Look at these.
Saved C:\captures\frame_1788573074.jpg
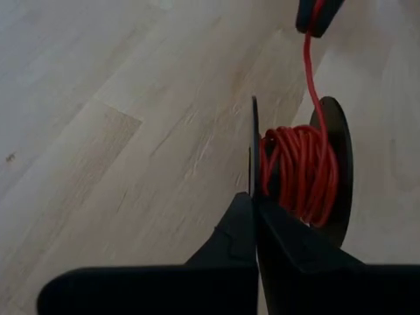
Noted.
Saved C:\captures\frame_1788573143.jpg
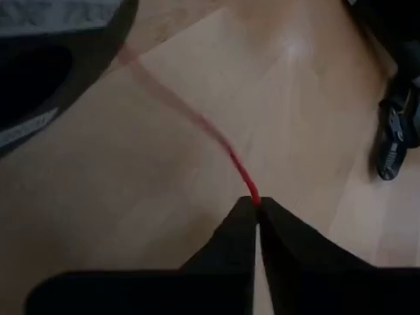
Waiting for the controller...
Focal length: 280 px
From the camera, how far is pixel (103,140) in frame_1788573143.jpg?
0.104 m

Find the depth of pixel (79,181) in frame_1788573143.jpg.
0.096 m

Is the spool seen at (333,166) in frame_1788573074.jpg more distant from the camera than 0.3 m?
no

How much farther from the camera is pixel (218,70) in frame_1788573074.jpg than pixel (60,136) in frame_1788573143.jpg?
0.111 m

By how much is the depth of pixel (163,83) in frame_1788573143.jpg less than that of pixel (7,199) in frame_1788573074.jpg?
0.049 m

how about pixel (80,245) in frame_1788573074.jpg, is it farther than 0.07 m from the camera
yes

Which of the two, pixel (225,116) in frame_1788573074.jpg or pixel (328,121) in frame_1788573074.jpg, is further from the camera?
pixel (225,116) in frame_1788573074.jpg

